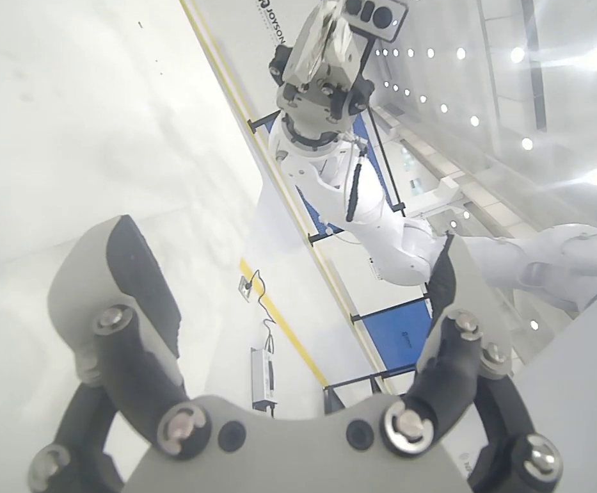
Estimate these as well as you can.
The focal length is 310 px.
distance from camera to the surface at [531, 122]?
(1) 9 feet (2) 14 feet
(2) 14 feet
Tell me the distance from the viewpoint to the surface at [299, 0].
(1) 12 feet (2) 8 feet (3) 5 feet
(2) 8 feet
Which is closer to the camera if you compare the surface at [324, 238] and the surface at [275, 25]?
(1) the surface at [324, 238] (2) the surface at [275, 25]
(2) the surface at [275, 25]
